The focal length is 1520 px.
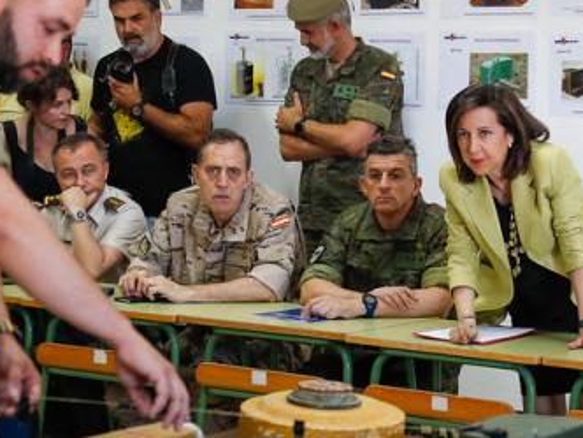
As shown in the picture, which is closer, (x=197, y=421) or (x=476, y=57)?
(x=197, y=421)

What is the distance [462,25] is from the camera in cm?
652

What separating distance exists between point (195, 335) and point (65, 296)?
11.4ft

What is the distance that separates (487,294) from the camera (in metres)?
5.02

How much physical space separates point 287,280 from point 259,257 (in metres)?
0.14

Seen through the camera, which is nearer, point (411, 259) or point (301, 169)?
point (411, 259)

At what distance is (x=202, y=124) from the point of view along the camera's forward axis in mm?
6534

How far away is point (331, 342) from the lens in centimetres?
493

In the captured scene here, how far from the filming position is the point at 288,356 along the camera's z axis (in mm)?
5601

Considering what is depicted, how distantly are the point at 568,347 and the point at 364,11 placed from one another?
2.58 metres

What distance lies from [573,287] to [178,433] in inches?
99.8

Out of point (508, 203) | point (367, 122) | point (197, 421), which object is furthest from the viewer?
point (367, 122)

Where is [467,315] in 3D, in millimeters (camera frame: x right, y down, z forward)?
(550, 301, 4736)

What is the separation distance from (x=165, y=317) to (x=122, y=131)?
158cm

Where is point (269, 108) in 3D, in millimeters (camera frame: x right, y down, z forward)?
(-102, -514, 7055)

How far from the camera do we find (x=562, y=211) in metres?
4.76

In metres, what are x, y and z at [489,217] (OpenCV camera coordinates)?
(0.63, -0.01, 4.84)

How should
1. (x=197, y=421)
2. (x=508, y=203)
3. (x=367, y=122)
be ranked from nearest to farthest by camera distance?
(x=197, y=421) < (x=508, y=203) < (x=367, y=122)

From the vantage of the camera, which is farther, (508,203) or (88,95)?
(88,95)

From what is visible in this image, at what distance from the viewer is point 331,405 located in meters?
2.78

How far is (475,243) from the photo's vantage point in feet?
16.2

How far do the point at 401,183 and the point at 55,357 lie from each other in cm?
135

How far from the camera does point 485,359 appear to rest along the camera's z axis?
4.55 meters
